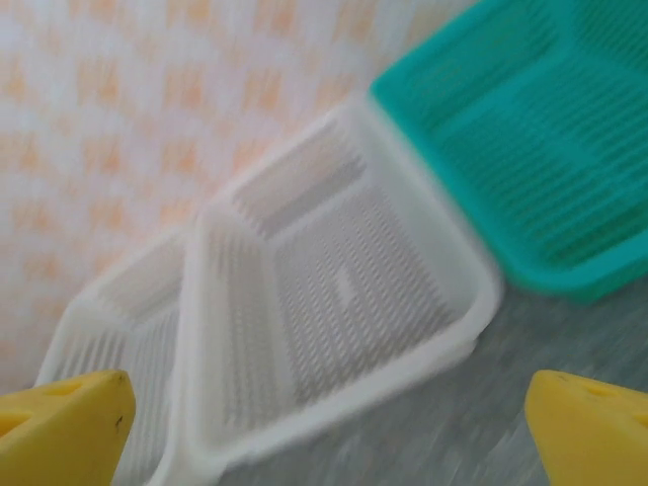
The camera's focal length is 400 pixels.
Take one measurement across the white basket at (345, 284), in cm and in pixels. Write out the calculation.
Physical size ≈ 26.4 cm
Edges: (184, 373), (447, 202)
Apparent size = √((447 − 184)² + (373 − 202)²) = 314 px
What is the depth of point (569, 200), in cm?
35.6
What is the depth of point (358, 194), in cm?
51.0
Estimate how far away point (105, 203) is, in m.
0.55
